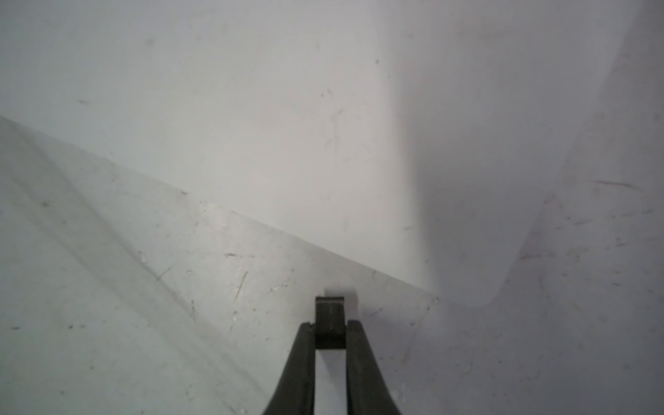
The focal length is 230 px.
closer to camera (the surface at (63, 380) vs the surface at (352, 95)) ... The surface at (352, 95)
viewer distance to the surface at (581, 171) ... 10 cm
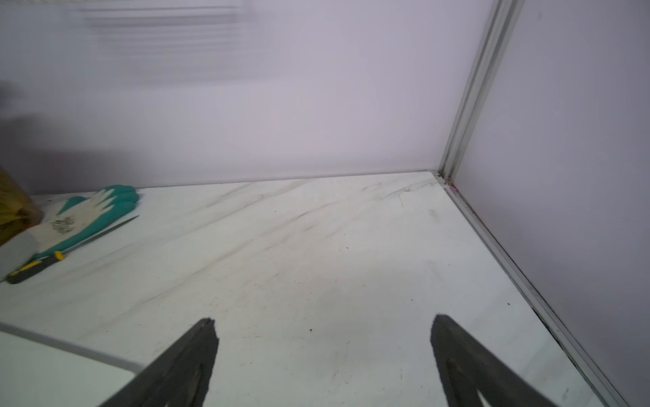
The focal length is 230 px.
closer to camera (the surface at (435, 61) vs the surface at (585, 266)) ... The surface at (585, 266)
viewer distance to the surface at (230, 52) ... 40 cm
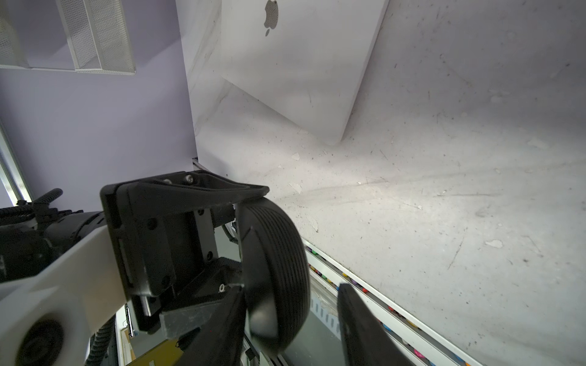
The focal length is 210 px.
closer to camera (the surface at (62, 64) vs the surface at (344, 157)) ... The surface at (344, 157)
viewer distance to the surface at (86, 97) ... 51 cm
